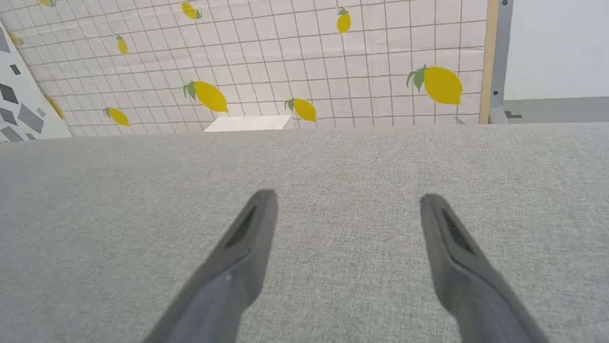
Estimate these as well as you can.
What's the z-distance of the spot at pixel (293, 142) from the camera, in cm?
33.3 cm

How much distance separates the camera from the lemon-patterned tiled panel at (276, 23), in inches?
31.6 in

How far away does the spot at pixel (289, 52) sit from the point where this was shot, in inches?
32.7 in

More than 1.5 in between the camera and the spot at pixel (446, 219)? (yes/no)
yes

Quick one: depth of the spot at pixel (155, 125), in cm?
110.5 cm

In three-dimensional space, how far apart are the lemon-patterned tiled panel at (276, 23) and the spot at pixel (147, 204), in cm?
63.0 cm

